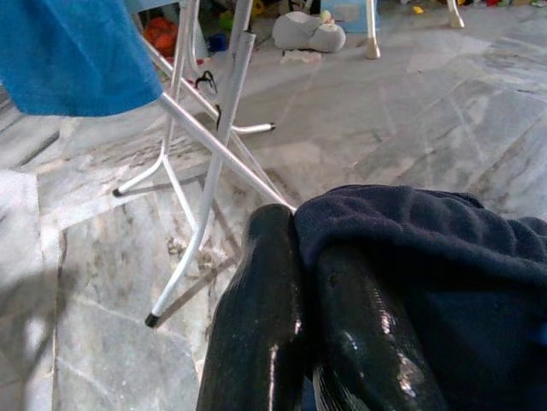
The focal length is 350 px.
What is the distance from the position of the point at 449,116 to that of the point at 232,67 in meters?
0.95

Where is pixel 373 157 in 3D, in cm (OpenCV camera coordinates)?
(31.8, -15.4, 113.2)

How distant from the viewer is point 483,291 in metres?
0.09

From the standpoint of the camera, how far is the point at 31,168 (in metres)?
1.26

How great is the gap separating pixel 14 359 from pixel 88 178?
599 mm

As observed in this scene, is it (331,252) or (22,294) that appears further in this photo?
(22,294)

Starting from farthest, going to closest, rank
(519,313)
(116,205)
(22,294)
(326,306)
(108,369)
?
1. (116,205)
2. (22,294)
3. (108,369)
4. (519,313)
5. (326,306)

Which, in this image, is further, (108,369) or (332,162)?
(332,162)

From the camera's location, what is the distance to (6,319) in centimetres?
87.4

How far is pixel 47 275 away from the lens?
948 mm

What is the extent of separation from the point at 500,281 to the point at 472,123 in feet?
4.34

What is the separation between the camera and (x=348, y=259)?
0.07m

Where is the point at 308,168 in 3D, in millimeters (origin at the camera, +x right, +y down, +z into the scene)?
(102, -120, 1129)

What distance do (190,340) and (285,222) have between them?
2.639 feet

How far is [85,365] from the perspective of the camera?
781 millimetres

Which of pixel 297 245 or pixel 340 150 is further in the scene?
pixel 340 150

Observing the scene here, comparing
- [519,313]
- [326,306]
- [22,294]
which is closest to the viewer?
[326,306]

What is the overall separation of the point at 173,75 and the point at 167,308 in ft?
1.90

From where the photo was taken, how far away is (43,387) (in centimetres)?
76.0

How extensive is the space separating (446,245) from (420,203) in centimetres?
1.4

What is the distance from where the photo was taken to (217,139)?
67.9cm

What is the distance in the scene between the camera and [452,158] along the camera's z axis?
110.1cm

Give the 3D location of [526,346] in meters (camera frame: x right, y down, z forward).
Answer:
(0.062, 0.035, 0.085)
